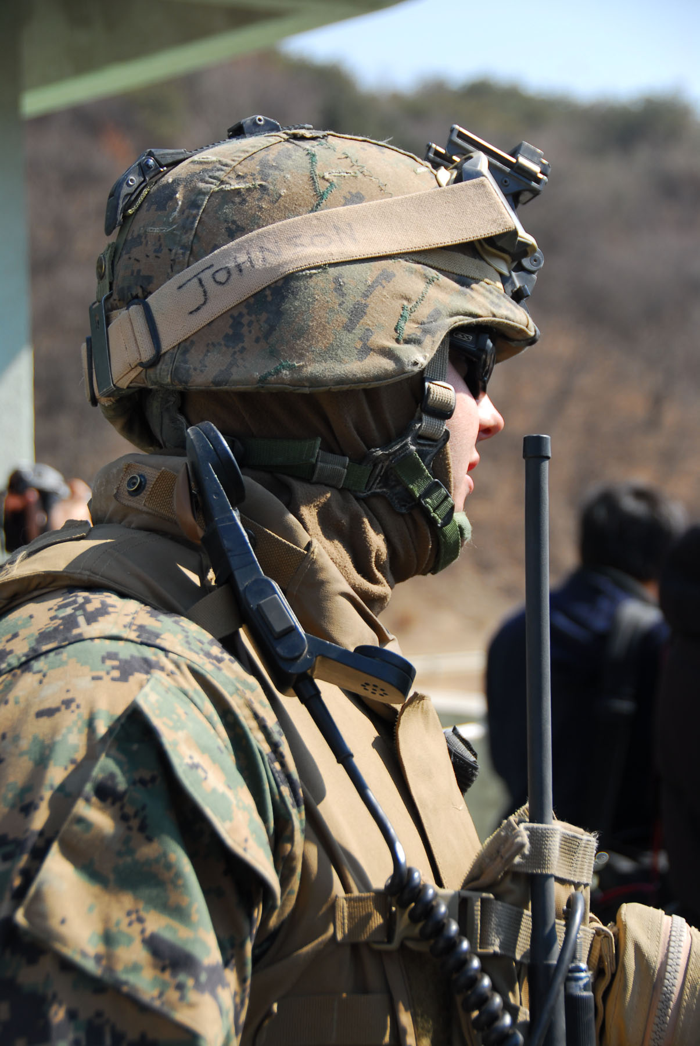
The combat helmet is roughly 23 centimetres across.
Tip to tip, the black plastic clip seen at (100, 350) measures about 6 centimetres.
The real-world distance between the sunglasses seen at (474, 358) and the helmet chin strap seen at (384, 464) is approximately 11 centimetres.
